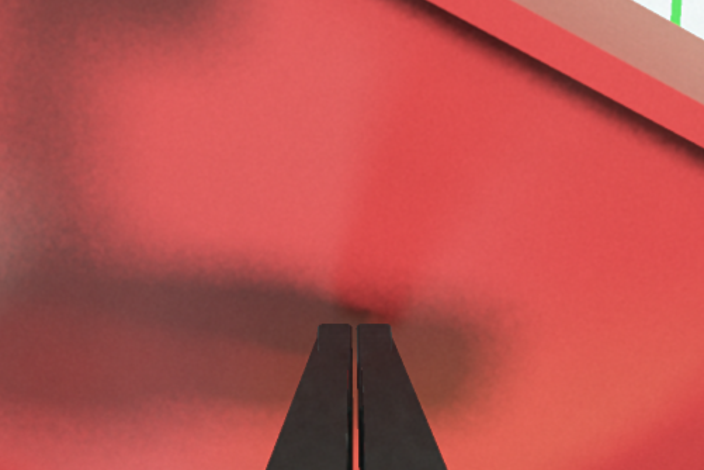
What is the two-direction offset between the gripper axis and the tray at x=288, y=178 (cm)? Positive means left and up.
=> (+1.3, +4.1)
How far does the hand need to go straight ahead to be even with the surface at x=200, y=328 (cm)?
=> 1.6
From the wrist camera, does the surface at x=207, y=449 show up left or right of the gripper?
=> left
